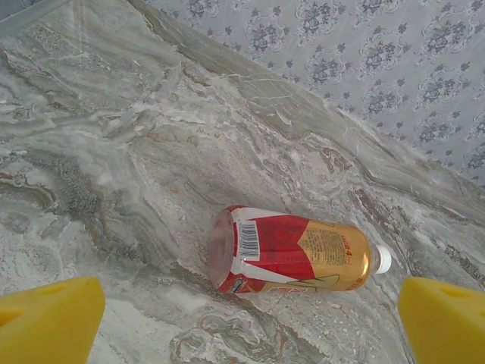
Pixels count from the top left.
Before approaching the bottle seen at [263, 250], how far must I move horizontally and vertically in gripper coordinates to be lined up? right: 0.010 meters and down: 0.074 meters
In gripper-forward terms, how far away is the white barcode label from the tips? 0.111 meters
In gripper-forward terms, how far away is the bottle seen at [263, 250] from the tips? 0.115 meters
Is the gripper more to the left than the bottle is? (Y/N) Y
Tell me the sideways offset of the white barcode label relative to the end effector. left: 0.001 meters
